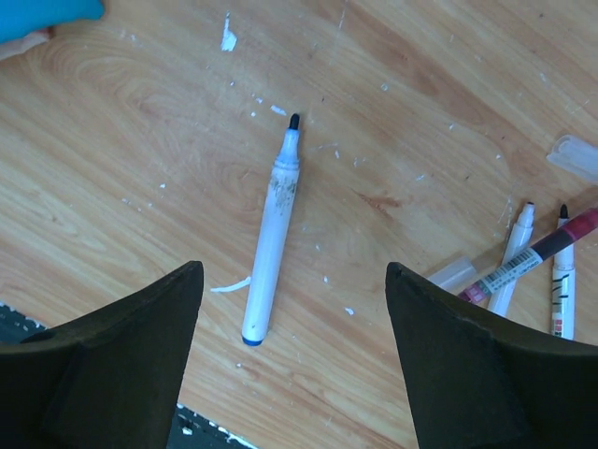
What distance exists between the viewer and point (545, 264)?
0.204 metres

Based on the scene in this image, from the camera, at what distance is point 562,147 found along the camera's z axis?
177mm

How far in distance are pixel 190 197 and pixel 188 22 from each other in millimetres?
90

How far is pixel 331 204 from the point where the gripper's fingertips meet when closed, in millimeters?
66

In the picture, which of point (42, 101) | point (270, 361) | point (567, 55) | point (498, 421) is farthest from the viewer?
point (270, 361)

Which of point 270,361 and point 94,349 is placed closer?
point 94,349

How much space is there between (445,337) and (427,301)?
14 mm

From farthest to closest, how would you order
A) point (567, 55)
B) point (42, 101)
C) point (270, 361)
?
point (270, 361) → point (42, 101) → point (567, 55)

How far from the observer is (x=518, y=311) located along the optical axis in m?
0.216

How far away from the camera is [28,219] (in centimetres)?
22.1

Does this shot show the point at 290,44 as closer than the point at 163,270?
Yes

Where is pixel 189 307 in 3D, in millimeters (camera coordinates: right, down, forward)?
(-39, 31, 131)

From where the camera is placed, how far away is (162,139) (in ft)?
0.648

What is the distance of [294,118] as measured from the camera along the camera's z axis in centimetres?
18.1

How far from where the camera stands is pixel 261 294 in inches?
8.25

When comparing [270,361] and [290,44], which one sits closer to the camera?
[290,44]

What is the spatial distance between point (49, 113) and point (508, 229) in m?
0.260

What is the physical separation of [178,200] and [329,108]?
3.89 inches

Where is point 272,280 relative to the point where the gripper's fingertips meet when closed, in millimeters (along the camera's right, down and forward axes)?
(-7, 13, 59)

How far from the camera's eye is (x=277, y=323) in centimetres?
23.2

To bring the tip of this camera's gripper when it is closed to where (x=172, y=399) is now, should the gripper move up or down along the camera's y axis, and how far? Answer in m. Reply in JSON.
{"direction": "down", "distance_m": 0.037}

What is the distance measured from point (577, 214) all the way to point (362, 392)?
0.168m

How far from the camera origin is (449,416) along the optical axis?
0.087 m

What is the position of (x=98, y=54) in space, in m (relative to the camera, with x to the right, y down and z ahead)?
(-0.102, -0.086, 0.185)

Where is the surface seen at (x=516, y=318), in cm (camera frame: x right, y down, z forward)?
(13.3, 5.8, 21.7)

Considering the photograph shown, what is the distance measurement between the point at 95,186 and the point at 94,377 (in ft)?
0.549

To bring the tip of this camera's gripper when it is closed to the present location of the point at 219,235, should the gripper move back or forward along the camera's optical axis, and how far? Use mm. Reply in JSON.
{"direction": "forward", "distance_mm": 65}
